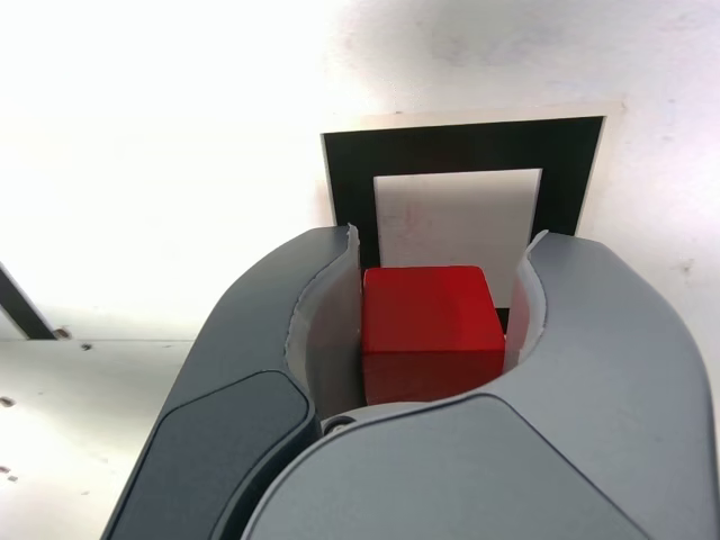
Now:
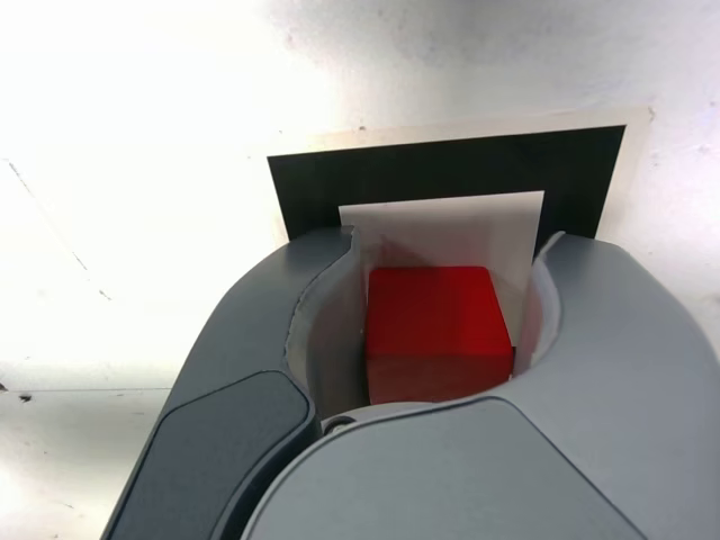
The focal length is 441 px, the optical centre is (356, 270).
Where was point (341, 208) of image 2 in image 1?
[377, 180]
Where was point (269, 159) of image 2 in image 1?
[324, 135]
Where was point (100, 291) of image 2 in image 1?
[168, 247]
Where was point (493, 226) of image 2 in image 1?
[498, 198]
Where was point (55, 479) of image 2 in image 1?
[96, 431]
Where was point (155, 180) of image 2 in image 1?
[229, 150]
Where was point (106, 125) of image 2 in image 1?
[197, 104]
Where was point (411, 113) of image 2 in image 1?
[437, 101]
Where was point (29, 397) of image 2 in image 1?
[89, 346]
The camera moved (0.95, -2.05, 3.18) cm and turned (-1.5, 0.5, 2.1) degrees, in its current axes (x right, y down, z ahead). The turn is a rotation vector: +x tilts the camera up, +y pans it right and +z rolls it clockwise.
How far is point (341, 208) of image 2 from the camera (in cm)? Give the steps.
Match in image 1: (377, 180)
Lens distortion: small
Corrected for the turn = (377, 180) rotated by (1.5, -0.5, -2.1) degrees = (370, 167)
Parallax in y = 167 - 208 = -41 px
Pixels from centre = 167 - 270 = -103 px
Depth = (focal length * move down - pixels from centre * move ahead) / parallax = (441 * (-2.05) - (-103) * 3.18) / (-41) = (-904.05 - (-327.54)) / (-41) = -576.51 / (-41) = 14.1 cm
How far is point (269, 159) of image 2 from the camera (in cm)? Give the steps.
Match in image 1: (324, 135)
Lens distortion: small
Corrected for the turn = (324, 135) rotated by (1.5, -0.5, -2.1) degrees = (315, 124)
Parallax in x = 315 - 269 = 46 px
Pixels from centre = 315 - 356 = -41 px
Depth = (focal length * move right - pixels from centre * move ahead) / parallax = (441 * 0.95 - (-41) * 3.18) / 46 = (418.95 - (-130.38)) / 46 = 549.33 / 46 = 11.9 cm
